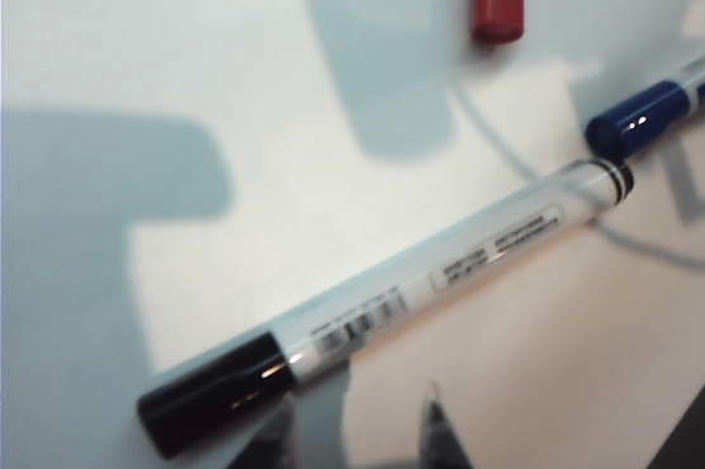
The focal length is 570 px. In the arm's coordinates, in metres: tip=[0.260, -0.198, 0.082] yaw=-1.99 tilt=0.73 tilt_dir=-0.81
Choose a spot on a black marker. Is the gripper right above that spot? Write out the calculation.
Black marker: at (381, 301)
Spot straight below the gripper: (316, 382)
Gap right in the image ~ 0.015 m
Gap up in the image ~ 0.019 m
Image right, in the arm's axes = (cos(yaw), sin(yaw)) = (cos(-1.99), sin(-1.99)) = (-0.407, -0.913)
Image up, in the arm's axes = (-sin(yaw), cos(yaw)) = (0.913, -0.407)
Move = gap right * image right + gap up * image up = 0.015 * (-0.407, -0.913) + 0.019 * (0.913, -0.407) = (0.011, -0.021) m
Goal = tip + move = (0.260, -0.198) + (0.011, -0.021) = (0.271, -0.219) m
Length of the move = sqrt(0.011**2 + (-0.021)**2) = 0.024 m
Lined up (within 0.02 m)? 0.024 >= 0.02, so no
